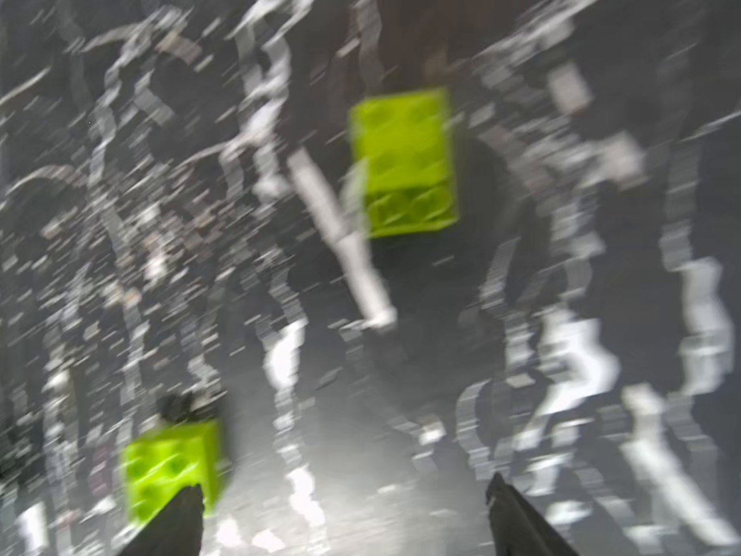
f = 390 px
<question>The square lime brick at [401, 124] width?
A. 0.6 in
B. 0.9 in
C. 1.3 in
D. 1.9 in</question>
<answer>C. 1.3 in</answer>
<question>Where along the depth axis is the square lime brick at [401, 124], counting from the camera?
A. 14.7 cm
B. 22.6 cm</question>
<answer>A. 14.7 cm</answer>
